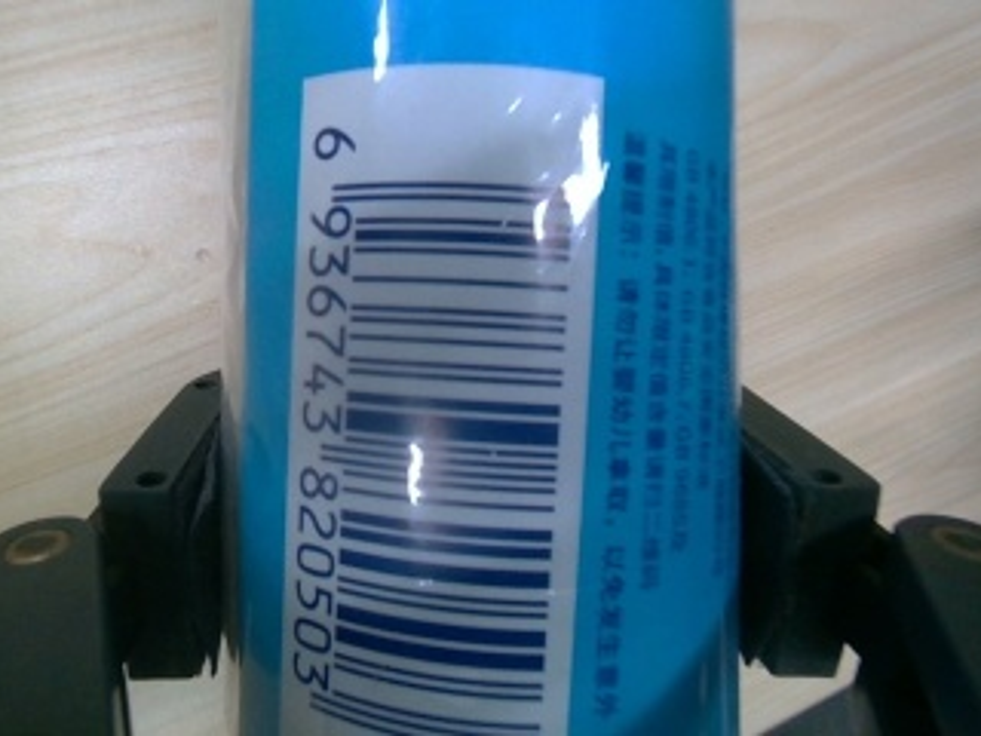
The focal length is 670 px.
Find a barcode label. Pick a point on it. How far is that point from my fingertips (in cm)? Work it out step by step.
Where the fingertips would meet: at (449, 412), depth ≈ 11.4 cm
Barcode label: at (452, 176), depth ≈ 5.8 cm
Ahead = object depth − fingertip depth = 5.8 − 11.4 = -5.6 cm
Right of the fingertips ≈ -0.4 cm
Down from the fingertips ≈ -2.4 cm
Total distance = √(ahead² + right² + down²) = √((-5.6)² + (-0.4)² + (-2.4)²) = 6.1 cm
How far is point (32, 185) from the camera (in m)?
0.17
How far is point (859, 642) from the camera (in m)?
0.07
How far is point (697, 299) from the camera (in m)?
0.06
